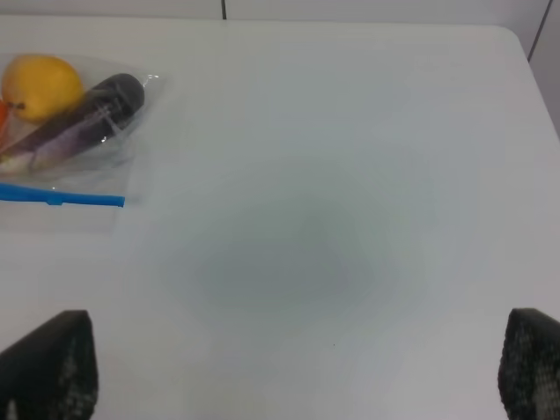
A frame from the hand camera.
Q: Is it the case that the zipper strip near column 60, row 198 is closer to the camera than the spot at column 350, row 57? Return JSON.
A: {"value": true}
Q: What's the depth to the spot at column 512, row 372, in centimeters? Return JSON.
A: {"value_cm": 11.5}
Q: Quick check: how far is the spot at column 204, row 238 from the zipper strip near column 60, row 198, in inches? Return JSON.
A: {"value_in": 4.7}
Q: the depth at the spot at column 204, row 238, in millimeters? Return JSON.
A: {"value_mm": 456}
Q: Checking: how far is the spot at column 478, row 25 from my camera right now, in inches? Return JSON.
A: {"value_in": 26.0}
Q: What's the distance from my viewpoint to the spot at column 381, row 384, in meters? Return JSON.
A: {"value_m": 0.369}
